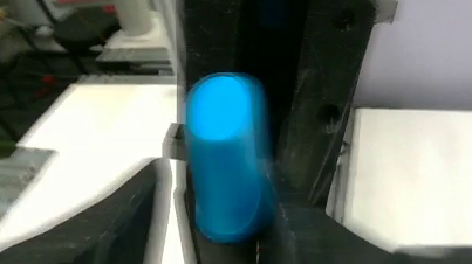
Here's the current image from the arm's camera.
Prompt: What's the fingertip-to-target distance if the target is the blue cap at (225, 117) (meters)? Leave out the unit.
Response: 0.053

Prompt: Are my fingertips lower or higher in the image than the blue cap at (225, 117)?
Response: lower

